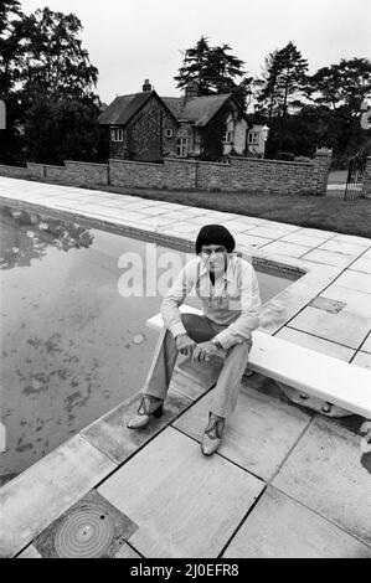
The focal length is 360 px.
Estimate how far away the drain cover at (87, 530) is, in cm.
190.6
